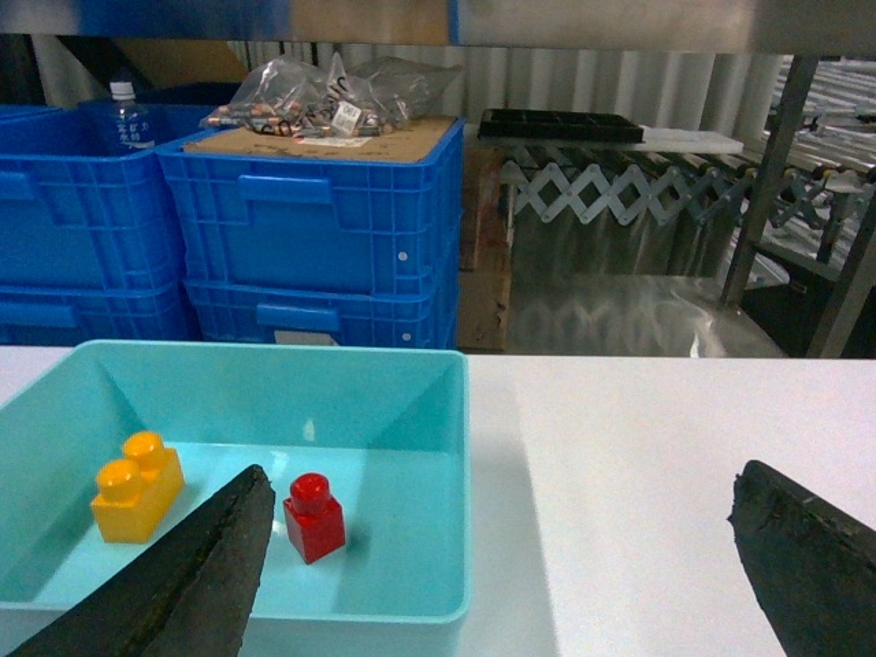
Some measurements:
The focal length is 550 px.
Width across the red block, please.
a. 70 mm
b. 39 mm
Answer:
b
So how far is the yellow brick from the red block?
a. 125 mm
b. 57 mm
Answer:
a
